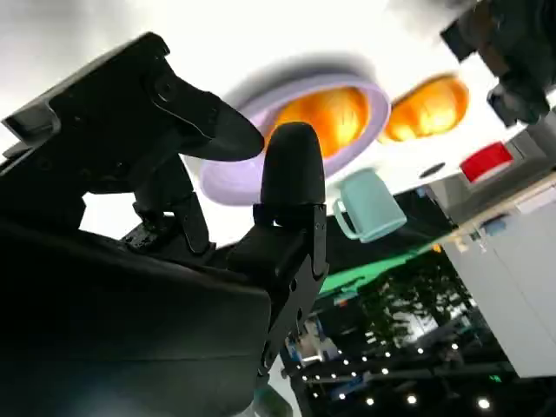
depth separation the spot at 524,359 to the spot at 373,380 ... 204 centimetres.
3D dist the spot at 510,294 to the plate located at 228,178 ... 250 centimetres.
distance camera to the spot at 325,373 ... 436 centimetres.
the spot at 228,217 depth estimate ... 48 centimetres.
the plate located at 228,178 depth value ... 35 centimetres.
